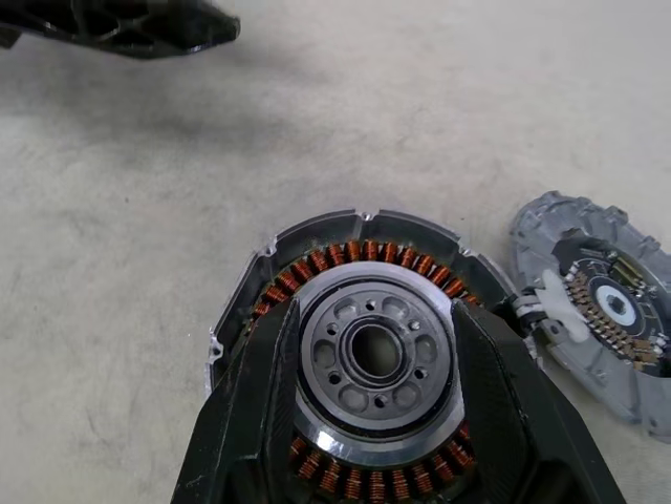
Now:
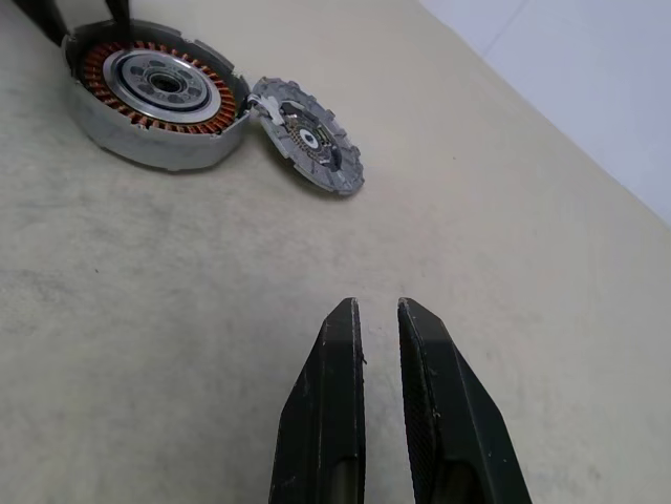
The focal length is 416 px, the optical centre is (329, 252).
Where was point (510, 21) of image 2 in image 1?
out of view
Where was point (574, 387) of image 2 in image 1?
out of view
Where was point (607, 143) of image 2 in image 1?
out of view
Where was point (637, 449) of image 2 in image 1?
out of view
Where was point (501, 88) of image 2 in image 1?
out of view
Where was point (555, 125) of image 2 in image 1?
out of view
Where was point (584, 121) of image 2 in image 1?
out of view
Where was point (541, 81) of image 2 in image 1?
out of view
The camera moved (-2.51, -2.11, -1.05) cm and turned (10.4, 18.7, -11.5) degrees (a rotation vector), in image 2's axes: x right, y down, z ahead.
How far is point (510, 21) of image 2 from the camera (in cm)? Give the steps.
Same point in image 1: out of view, so can't triangulate
Estimated depth ~ 56.2 cm
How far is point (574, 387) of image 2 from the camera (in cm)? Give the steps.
Same point in image 1: out of view, so can't triangulate
Estimated depth ~ 24.0 cm
